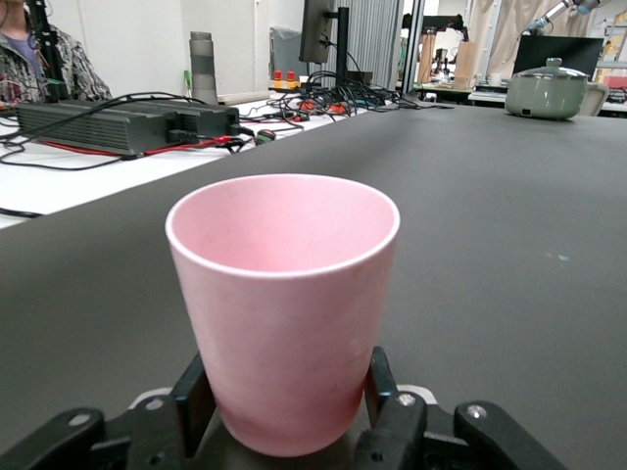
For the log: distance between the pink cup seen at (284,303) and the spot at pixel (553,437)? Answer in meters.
0.144 m.
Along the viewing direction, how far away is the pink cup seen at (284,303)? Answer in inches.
3.6 in.
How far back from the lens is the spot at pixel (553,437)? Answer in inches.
6.3 in.
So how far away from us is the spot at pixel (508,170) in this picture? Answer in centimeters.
58.9 cm.
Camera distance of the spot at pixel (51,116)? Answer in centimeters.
59.2 cm.
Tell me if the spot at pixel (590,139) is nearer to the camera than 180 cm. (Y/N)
Y.
